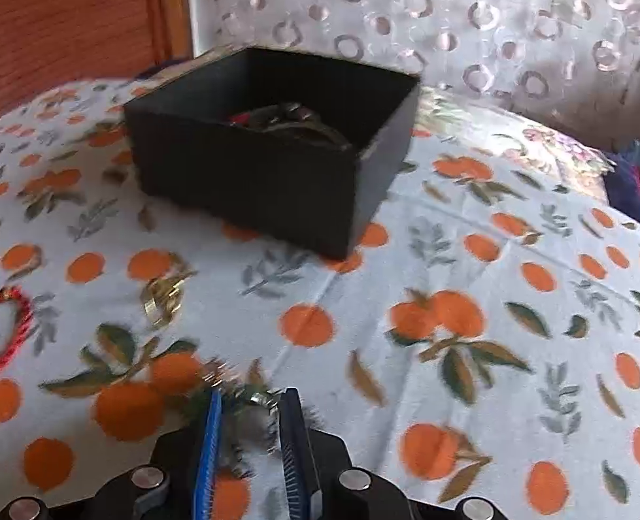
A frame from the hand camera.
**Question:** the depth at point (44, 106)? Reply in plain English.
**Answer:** It's roughly 33.3 centimeters from the lens.

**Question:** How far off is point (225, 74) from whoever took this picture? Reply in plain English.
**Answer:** I'd estimate 24.6 centimeters.

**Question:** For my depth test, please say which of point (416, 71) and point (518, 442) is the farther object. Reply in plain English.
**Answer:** Point (416, 71) lies farther out.

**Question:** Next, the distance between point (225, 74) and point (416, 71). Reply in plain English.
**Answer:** I'd say 188.5 centimeters.

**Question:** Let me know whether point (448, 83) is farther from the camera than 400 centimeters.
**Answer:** no

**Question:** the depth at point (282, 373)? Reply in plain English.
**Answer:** I'd say 14.1 centimeters.

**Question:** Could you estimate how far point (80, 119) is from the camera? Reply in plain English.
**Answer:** The camera is 30.1 centimeters from point (80, 119).

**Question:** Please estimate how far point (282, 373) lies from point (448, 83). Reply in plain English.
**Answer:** I'd say 203.3 centimeters.

